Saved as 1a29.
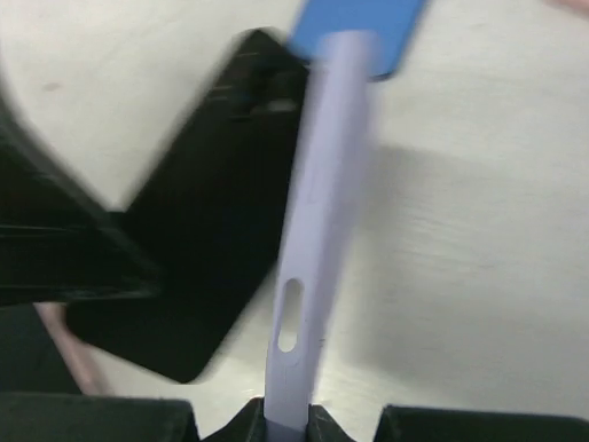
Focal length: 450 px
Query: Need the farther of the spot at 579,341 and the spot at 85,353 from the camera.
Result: spot at 85,353
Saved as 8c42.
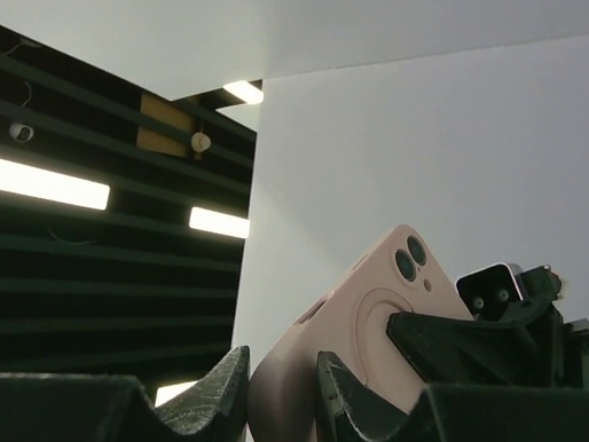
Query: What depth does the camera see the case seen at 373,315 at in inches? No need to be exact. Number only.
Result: 7
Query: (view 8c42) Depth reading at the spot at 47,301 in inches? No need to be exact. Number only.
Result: 91
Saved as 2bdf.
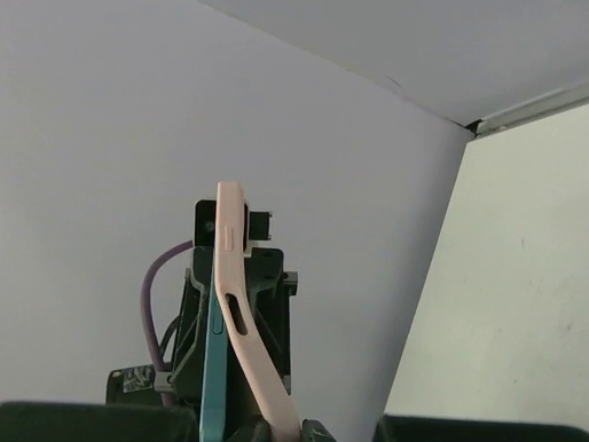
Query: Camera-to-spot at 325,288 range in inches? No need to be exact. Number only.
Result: 26
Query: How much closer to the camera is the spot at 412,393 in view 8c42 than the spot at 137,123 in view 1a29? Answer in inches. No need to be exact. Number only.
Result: 4
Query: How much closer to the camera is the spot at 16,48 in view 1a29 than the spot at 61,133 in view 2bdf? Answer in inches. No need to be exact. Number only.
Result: 11
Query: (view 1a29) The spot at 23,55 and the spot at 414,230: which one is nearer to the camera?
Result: spot at 414,230
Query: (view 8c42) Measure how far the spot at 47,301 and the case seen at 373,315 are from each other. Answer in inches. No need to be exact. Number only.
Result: 100
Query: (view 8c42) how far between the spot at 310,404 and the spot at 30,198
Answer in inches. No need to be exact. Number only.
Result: 96
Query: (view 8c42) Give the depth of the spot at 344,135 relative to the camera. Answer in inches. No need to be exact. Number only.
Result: 30
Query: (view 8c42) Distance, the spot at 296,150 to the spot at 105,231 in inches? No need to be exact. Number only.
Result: 78
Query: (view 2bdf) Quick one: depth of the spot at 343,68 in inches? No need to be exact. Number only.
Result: 27
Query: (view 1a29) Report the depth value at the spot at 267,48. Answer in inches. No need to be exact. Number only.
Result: 6
